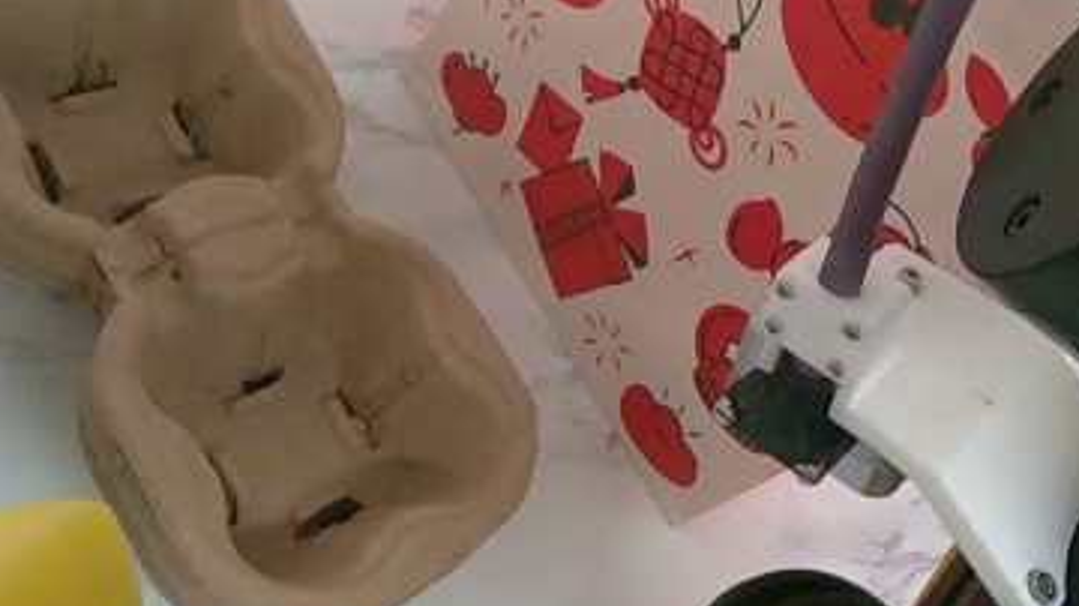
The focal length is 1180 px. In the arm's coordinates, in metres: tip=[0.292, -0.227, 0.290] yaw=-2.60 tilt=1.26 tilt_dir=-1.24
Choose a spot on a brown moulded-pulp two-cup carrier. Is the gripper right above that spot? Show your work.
Brown moulded-pulp two-cup carrier: pixel (208, 274)
Where the gripper would land: below the image
Offset right in the image ≈ -0.031 m
Offset up in the image ≈ 0.141 m
Image right, in the arm's axes = (cos(yaw), sin(yaw)) = (cos(-2.60), sin(-2.60)) = (-0.857, -0.516)
Image up, in the arm's axes = (-sin(yaw), cos(yaw)) = (0.516, -0.857)
Move = offset right × image right + offset up × image up = -0.031 × (-0.857, -0.516) + 0.141 × (0.516, -0.857) = (0.099, -0.105) m
New position = tip + move = (0.292, -0.227) + (0.099, -0.105) = (0.391, -0.332) m
Distance to move = √(0.099² + (-0.105)²) = 0.144 m
Lined up (within 0.02 m)? 0.144 ≥ 0.02, so no
